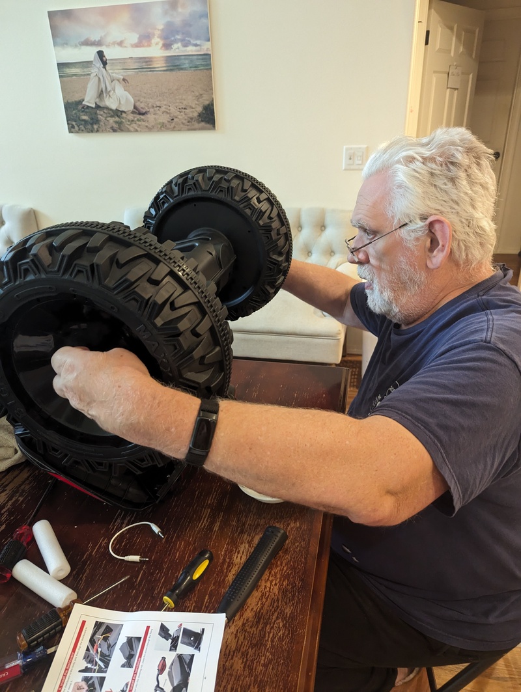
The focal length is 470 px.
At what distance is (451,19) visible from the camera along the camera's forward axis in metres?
3.10

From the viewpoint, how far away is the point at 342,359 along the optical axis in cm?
298

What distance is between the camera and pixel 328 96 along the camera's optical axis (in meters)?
2.65

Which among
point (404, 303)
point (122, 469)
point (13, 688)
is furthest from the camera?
point (404, 303)

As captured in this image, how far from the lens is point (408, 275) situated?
36.1 inches

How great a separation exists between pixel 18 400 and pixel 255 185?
64 centimetres

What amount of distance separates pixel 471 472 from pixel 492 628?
0.44 m

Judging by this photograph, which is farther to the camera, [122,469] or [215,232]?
[215,232]

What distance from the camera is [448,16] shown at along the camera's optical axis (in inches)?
121

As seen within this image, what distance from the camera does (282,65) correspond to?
8.66ft

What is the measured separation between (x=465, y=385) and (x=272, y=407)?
26cm

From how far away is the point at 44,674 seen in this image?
599mm

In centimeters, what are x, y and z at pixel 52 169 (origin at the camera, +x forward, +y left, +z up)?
(322, 142, 121)

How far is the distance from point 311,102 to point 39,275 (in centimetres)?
251

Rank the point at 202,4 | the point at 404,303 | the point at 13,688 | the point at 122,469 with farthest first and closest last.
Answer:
the point at 202,4 → the point at 404,303 → the point at 122,469 → the point at 13,688

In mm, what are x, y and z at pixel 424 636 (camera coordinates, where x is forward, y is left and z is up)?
(883, -309, -545)

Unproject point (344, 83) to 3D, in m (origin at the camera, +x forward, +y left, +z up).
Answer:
(2.61, -0.46, 1.46)

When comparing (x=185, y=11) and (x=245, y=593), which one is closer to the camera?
(x=245, y=593)

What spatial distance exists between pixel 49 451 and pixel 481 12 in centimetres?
422

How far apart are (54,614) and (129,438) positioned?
27 centimetres

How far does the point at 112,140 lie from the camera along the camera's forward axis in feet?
9.99

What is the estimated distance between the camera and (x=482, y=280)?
2.93 feet

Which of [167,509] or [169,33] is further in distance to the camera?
[169,33]
